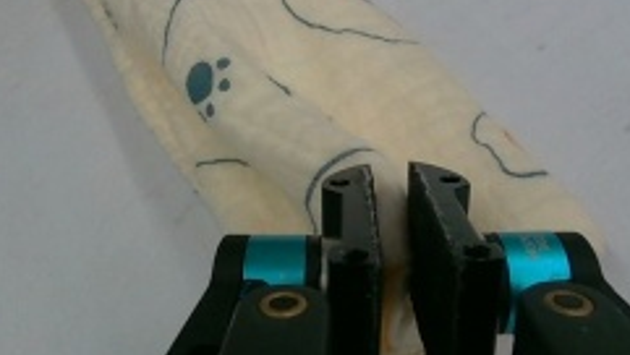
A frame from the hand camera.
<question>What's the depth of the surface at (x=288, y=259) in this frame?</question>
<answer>3.2 inches</answer>
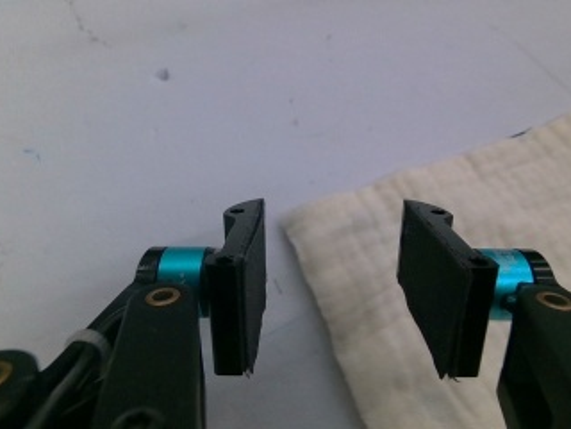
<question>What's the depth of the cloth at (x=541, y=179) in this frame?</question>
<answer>6.6 inches</answer>
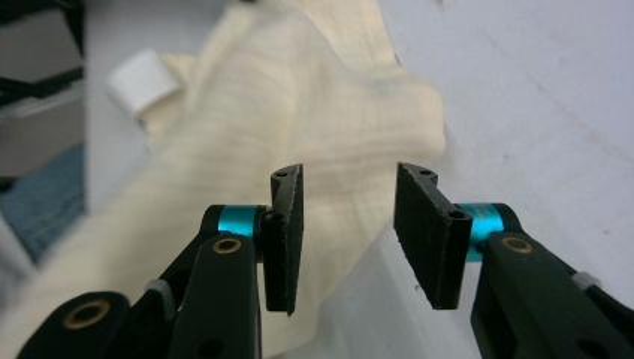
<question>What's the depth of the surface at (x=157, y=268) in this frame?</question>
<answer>6.5 inches</answer>
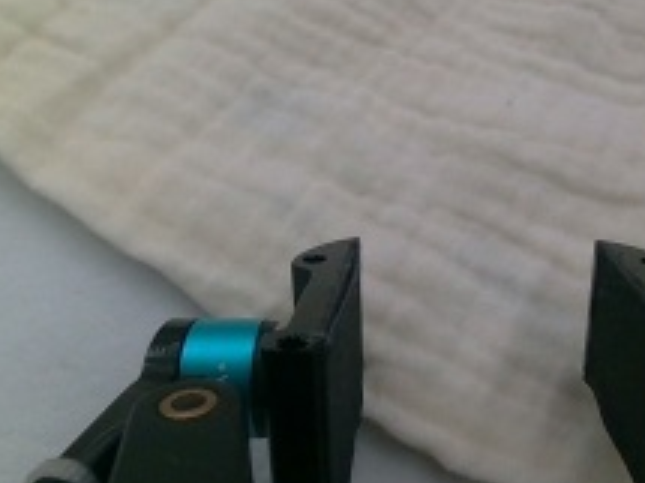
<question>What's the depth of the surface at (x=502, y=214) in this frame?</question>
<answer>5.0 inches</answer>
